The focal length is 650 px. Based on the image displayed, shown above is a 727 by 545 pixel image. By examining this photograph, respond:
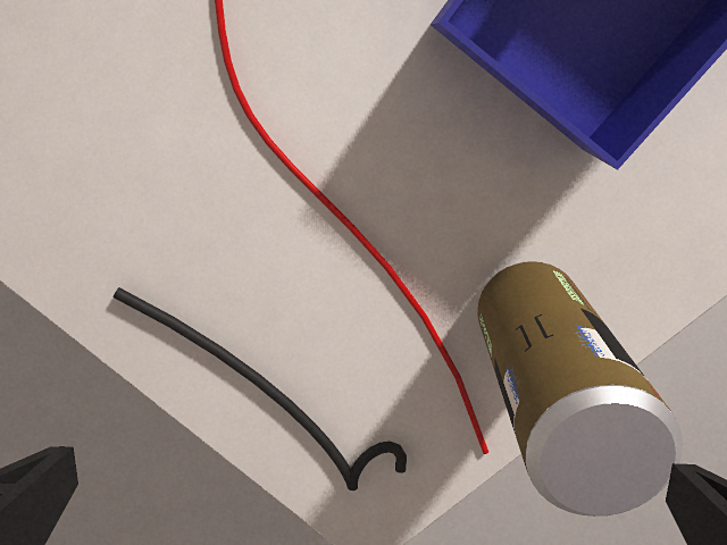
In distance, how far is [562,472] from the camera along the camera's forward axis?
22.2 cm

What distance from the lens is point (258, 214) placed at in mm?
333

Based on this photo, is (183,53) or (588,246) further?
(588,246)

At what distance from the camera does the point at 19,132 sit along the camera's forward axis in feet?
1.057

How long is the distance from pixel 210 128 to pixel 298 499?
22.3 cm

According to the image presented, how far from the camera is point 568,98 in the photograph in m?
0.305

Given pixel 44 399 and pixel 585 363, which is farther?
pixel 44 399

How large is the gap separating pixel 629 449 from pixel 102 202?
26.8cm

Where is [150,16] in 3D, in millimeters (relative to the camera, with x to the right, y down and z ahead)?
(-99, -119, 302)

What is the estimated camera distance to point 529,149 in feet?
1.040

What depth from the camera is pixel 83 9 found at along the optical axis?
0.302 m

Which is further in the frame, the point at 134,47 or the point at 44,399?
the point at 44,399

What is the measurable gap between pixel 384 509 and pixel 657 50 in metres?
0.290

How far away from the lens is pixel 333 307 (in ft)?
1.145

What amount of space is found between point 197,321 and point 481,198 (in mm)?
165

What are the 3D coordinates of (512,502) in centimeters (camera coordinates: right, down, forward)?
(27.6, 42.4, 119.9)

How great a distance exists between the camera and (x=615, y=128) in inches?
11.44
